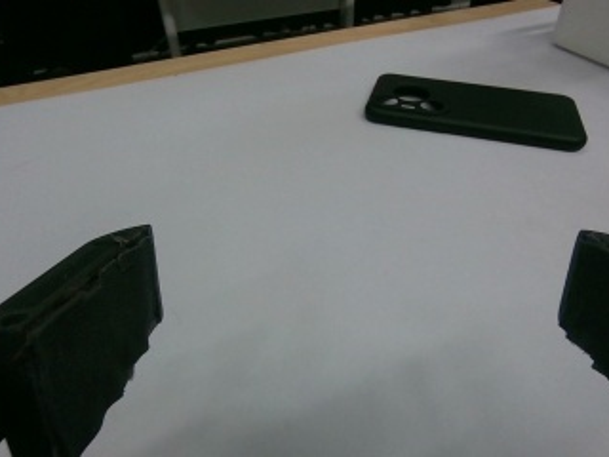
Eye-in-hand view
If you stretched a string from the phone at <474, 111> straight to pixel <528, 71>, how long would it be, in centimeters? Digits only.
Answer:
13.1
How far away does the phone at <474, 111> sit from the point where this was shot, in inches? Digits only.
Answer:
12.4
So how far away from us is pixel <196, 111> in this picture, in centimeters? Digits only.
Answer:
34.3
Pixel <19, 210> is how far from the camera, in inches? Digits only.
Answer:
10.1
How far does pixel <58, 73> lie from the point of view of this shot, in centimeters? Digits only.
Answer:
177.3
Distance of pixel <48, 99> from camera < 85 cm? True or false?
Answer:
true
